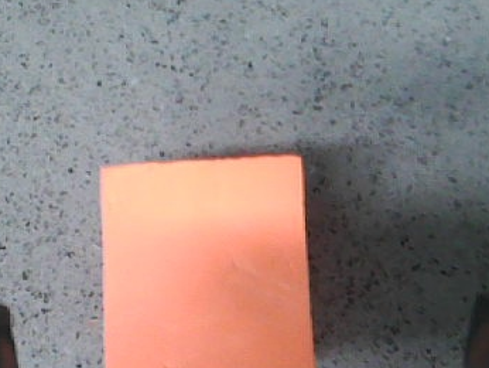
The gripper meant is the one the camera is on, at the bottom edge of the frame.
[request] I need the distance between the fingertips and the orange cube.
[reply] about 8.5 centimeters
